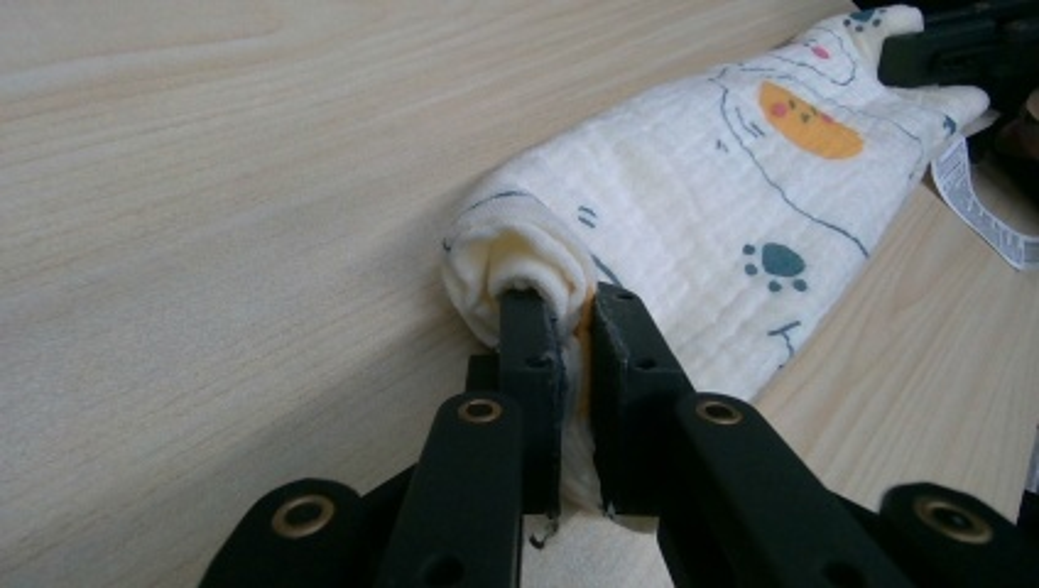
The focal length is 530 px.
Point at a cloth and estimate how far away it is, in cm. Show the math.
Position in the image: (716, 197)
Edge pixels: (660, 86), (796, 349)
Size in pixels = sqrt((796 - 660)^2 + (349 - 86)^2) = 296 px
Physical size ≈ 9.7 cm
Distance from the camera = focal length * physical size / size in pixels = 530 * 9.7 / 296 = 17.4 cm
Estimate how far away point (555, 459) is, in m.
0.079
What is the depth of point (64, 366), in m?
0.084
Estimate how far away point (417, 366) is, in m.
0.108
